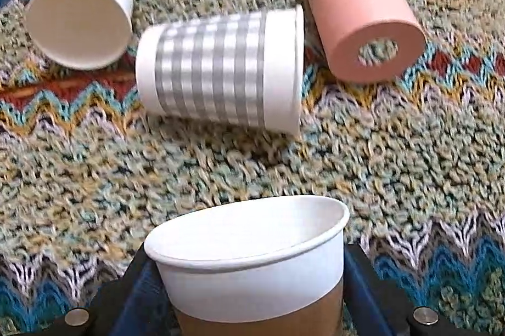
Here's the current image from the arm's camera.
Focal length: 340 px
Sweeping the white patterned cup at (224,68) farther from the pink cup at (358,6): fingers go on which side of the white patterned cup at (224,68), right or left, in the camera view?
A. left
B. right
=> B
If the pink cup at (358,6) were turned to face toward the white patterned cup at (224,68), which way would it face in the image, left or right?
A. right
B. left
=> B
Would swinging the camera left bring the knitted zigzag cloth at (38,174) closer to the middle of the image?
A. no
B. yes
=> B
If this photo were cropped to just its left half, would most of the knitted zigzag cloth at (38,174) survive the crop?
A. no
B. yes
=> B
